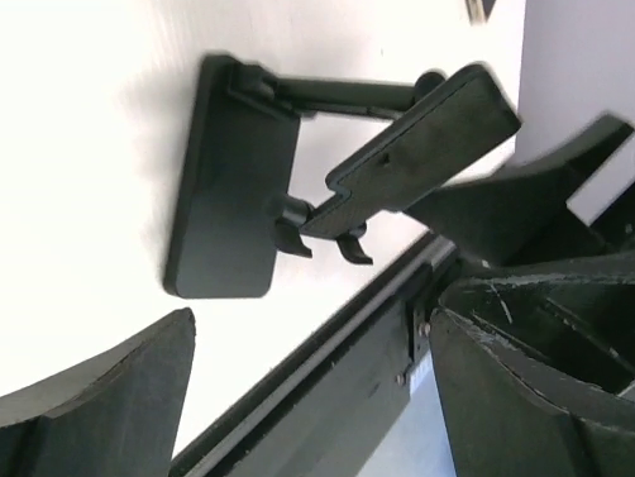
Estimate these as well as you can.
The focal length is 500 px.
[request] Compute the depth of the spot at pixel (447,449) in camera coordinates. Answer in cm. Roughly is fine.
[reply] 66
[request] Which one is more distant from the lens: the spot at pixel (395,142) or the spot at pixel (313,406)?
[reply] spot at pixel (313,406)
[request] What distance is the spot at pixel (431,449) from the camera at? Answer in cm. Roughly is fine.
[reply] 60
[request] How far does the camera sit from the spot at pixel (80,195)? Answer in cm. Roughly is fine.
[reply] 19
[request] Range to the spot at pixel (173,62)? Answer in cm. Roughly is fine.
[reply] 21
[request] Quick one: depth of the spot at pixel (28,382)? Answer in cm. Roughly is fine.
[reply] 18
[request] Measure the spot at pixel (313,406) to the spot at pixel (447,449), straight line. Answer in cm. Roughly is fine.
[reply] 39
